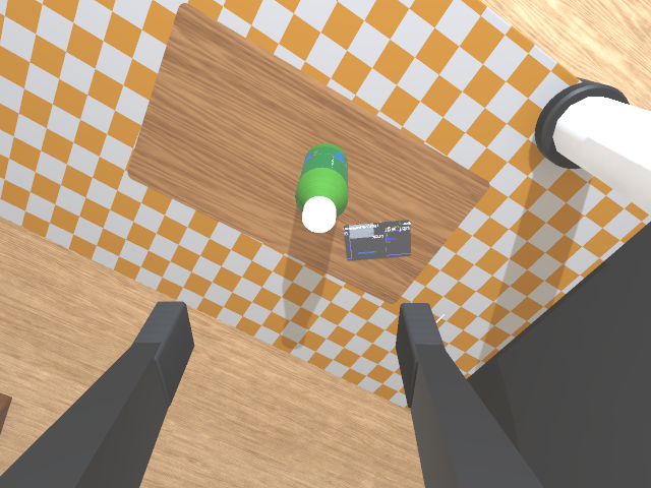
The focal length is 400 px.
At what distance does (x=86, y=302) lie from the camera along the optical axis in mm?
1641

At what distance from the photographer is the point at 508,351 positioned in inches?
30.59

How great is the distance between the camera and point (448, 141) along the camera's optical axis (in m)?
0.462

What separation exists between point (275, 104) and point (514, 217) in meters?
0.323

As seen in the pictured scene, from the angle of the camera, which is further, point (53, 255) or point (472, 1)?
point (53, 255)

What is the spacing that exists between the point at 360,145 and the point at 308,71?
0.325 ft

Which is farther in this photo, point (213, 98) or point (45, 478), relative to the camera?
point (213, 98)

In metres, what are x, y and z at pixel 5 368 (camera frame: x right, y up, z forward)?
(-1.479, -0.576, 1.858)

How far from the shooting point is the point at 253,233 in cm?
53.2

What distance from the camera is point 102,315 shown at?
5.489 feet

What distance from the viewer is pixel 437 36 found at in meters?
0.410

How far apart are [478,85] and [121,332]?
1.739m

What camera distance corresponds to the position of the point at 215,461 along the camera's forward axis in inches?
84.30

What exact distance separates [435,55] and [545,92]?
127 mm

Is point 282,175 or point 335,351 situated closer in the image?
point 282,175

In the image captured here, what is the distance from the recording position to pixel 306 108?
0.450m

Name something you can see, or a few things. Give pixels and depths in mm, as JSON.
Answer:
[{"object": "card", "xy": [377, 240], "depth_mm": 528}, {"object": "bottle", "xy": [322, 187], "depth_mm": 368}]

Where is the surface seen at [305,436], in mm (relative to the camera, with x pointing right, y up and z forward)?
(-99, -962, 2006)
